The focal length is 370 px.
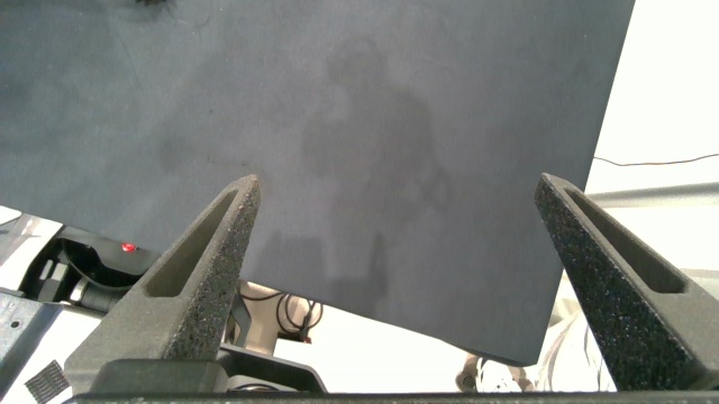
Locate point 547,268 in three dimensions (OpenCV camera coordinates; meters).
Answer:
(0.201, 0.073, 0.400)

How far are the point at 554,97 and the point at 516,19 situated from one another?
97 millimetres

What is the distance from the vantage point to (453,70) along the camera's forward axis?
0.390 meters

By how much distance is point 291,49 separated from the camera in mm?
360

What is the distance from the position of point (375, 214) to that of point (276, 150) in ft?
0.379

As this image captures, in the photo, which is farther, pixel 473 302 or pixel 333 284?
pixel 473 302

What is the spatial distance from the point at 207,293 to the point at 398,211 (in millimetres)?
298

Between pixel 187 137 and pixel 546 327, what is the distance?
41.9 centimetres

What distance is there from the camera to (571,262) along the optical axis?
4.06 inches

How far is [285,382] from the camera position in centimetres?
37.8

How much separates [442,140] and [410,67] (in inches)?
3.28

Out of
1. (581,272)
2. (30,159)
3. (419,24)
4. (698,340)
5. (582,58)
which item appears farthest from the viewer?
(582,58)

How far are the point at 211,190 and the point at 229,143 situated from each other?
0.048m

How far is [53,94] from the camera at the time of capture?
1.051 feet

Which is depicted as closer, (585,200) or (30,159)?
(585,200)

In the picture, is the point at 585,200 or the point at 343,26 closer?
the point at 585,200

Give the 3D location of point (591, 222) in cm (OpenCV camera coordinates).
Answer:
(6.1, 0.5, 9.7)

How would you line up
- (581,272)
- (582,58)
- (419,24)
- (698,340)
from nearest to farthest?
(698,340)
(581,272)
(419,24)
(582,58)

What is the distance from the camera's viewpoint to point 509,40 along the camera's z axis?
0.403m

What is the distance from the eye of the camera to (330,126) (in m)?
0.364

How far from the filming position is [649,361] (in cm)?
7.3

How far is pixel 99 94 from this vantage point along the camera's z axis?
32.7 cm

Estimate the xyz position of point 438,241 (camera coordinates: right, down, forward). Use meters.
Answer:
(0.077, 0.041, 0.379)
